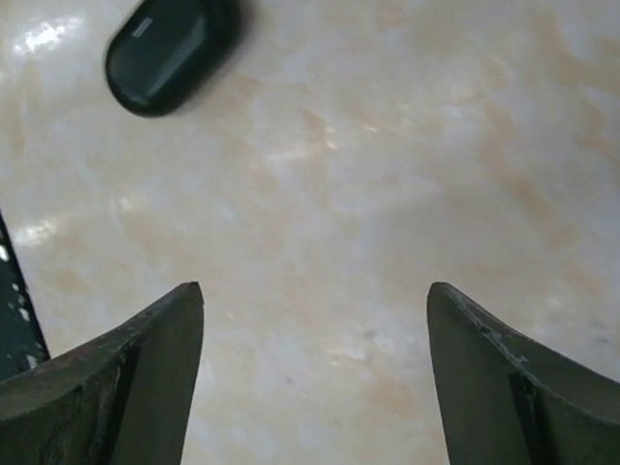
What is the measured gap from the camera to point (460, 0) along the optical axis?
0.194m

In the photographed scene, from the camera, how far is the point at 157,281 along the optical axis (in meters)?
0.267

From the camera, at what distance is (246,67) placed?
22.8 cm

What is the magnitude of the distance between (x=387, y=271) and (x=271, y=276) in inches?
2.04

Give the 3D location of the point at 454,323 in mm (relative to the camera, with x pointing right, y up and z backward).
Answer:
(31, -20, -119)

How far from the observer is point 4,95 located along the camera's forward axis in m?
0.275

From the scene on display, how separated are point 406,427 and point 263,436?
0.070 metres

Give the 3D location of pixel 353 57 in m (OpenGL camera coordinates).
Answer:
(0.017, 0.067, -0.211)

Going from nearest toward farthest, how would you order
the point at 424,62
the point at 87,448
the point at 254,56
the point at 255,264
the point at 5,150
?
the point at 87,448 → the point at 424,62 → the point at 254,56 → the point at 255,264 → the point at 5,150

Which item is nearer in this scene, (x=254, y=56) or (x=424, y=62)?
(x=424, y=62)

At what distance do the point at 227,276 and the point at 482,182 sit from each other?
0.118 meters

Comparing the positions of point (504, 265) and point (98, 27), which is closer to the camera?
point (504, 265)

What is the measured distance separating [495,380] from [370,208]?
0.444ft

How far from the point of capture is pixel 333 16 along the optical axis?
0.211 metres

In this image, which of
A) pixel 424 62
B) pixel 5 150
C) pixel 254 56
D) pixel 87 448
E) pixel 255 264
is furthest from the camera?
pixel 5 150

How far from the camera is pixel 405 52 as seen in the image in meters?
0.204

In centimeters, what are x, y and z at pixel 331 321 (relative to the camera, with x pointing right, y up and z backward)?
(1.0, -3.8, -24.0)

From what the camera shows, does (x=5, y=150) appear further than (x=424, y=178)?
Yes

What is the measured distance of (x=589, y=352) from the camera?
205mm

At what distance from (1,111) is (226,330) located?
0.156m

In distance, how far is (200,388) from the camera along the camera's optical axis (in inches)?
10.73

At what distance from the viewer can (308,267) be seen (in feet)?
0.780

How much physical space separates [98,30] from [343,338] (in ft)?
0.570
